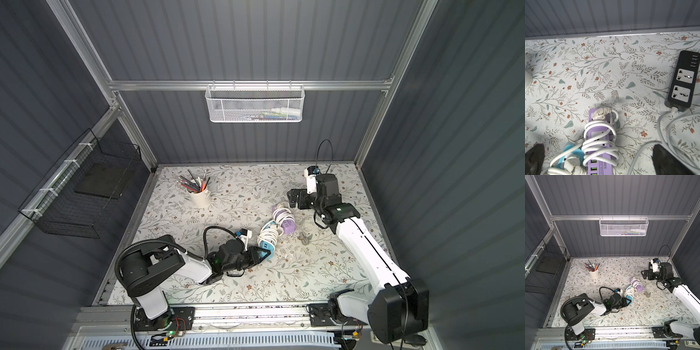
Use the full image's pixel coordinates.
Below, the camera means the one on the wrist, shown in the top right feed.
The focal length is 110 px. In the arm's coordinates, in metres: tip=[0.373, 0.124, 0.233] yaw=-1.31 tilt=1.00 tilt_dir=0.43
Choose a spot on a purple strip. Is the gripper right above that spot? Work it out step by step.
Purple strip: at (600, 144)
Spot straight below the gripper: (621, 154)
Offset right in the image: about -0.039 m
Offset up in the image: about 0.016 m
Image right, in the arm's axes = (cos(yaw), sin(yaw)) = (cos(-1.31), sin(-1.31)) = (0.258, -0.966)
Image up, in the arm's axes = (-sin(yaw), cos(yaw)) = (0.966, 0.258)
Move = offset right * image right + offset up * image up = -0.039 * (0.258, -0.966) + 0.016 * (0.966, 0.258) = (0.005, 0.042) m
New position = tip + move = (0.373, 0.124) + (0.005, 0.042) = (0.378, 0.166) m
Distance to move = sqrt(0.005^2 + 0.042^2) = 0.042 m
Lined up (within 0.02 m)? 0.042 >= 0.02, so no
